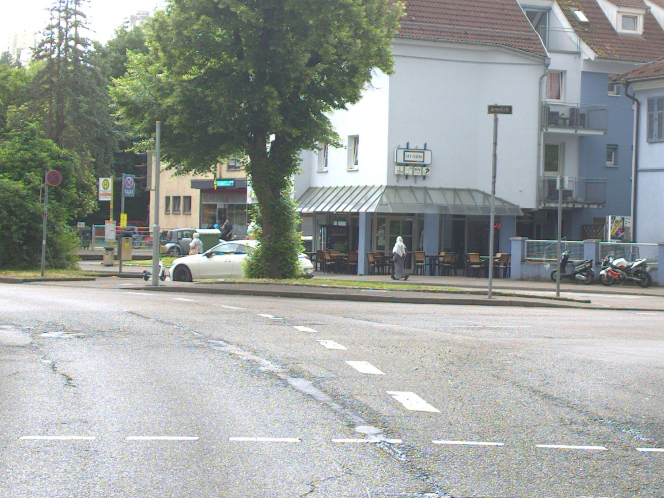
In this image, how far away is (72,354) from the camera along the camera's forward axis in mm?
17283

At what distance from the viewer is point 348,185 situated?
60.4m

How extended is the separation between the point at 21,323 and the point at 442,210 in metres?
36.3

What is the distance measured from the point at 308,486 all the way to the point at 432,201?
158ft

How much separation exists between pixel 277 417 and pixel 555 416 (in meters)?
2.34

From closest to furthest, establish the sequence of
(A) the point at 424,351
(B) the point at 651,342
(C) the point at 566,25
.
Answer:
(A) the point at 424,351 → (B) the point at 651,342 → (C) the point at 566,25

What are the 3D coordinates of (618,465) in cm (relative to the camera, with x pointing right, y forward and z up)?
(188, 990, -141)

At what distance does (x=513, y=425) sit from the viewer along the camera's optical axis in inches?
459

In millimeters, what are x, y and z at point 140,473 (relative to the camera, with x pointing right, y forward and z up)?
(-1136, 9013, -1326)

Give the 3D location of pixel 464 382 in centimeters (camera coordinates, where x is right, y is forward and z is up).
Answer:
(132, 1497, -131)

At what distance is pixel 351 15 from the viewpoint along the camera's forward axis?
33.7 meters

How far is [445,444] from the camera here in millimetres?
10587

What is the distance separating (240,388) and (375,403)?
1.51 m

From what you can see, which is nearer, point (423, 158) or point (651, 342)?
point (651, 342)

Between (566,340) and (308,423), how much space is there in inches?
431

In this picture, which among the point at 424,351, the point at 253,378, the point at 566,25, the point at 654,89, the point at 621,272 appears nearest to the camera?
the point at 253,378

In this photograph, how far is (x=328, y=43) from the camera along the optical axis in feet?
113

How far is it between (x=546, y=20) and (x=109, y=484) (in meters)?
56.9

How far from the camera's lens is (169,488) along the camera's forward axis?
865 centimetres

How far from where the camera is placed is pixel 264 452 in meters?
10.0

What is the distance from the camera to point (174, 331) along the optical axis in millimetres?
20886

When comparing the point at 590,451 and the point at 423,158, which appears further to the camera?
the point at 423,158

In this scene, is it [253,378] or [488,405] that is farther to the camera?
[253,378]
